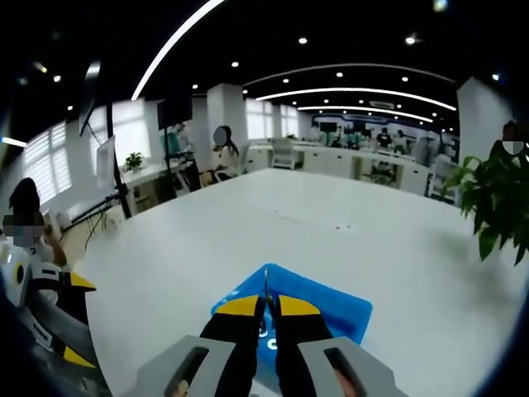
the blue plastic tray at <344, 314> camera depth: 19 cm
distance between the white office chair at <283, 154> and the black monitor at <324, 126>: 301 cm
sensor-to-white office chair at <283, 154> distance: 290 cm
